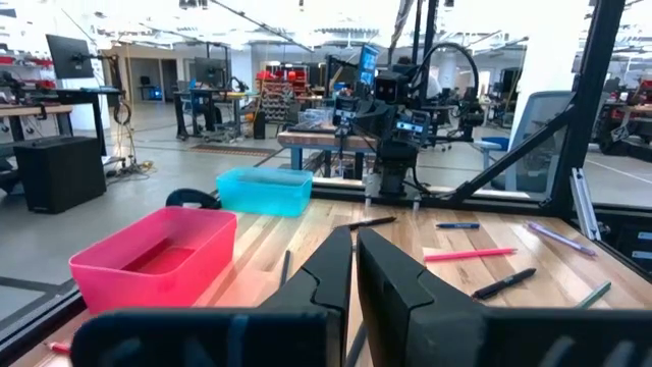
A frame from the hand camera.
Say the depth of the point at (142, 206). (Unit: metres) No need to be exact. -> 2.9 m
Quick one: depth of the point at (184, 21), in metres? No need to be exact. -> 4.7 m
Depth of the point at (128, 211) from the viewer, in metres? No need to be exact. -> 2.8 m
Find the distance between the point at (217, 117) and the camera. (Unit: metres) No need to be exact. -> 5.4 m
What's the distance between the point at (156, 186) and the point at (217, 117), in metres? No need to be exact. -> 2.2 m
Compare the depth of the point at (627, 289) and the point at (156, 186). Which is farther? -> The point at (156, 186)
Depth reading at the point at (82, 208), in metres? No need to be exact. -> 2.9 m
